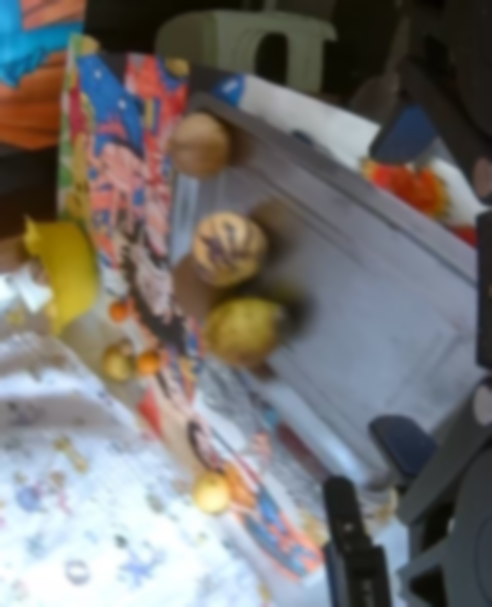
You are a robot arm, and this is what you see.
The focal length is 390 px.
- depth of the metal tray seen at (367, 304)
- 0.221 metres
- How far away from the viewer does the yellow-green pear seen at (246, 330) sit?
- 0.268 metres
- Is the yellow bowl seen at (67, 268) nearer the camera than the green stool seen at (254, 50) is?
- yes
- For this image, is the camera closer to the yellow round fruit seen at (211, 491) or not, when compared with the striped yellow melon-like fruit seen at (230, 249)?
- no
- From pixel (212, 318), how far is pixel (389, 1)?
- 0.844 metres
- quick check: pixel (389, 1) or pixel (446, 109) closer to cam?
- pixel (446, 109)
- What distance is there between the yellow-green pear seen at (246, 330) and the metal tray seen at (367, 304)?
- 0.087 metres
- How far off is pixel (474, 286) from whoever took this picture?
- 0.163 metres
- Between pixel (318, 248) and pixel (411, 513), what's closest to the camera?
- pixel (411, 513)
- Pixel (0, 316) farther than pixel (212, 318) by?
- 0.389 metres
